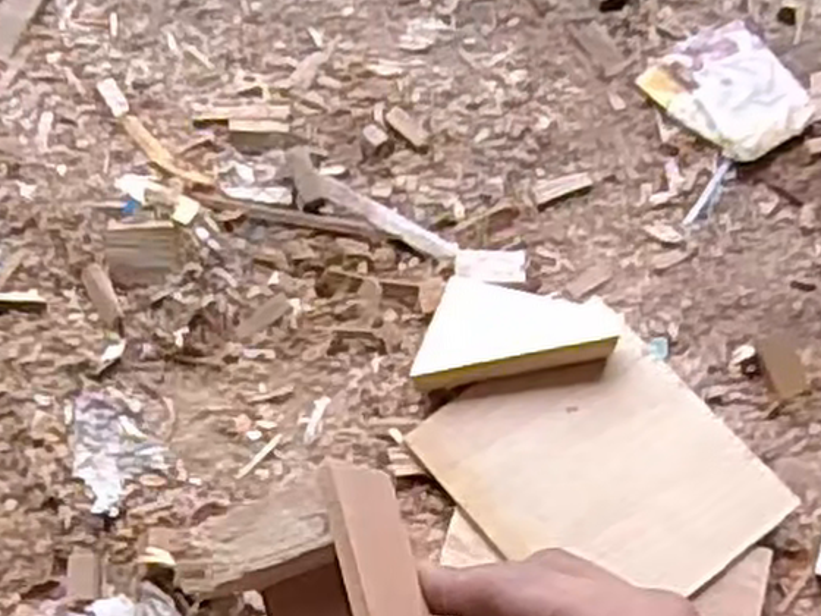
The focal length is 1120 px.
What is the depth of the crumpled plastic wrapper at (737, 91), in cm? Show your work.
Edges: (679, 43), (776, 150)
True size: about 9.1 cm
Size in the image = sqrt((776 - 679)^2 + (150 - 43)^2) = 144 px
Distance = focal length * true size / size in the image = 1120 * 9.1 / 144 = 70.8 cm
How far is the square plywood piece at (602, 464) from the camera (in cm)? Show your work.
Edges: (512, 384), (694, 596)
True size: about 15.1 cm
Size in the image = sqrt((694 - 512)^2 + (596 - 384)^2) = 279 px
Distance = focal length * true size / size in the image = 1120 * 15.1 / 279 = 60.6 cm
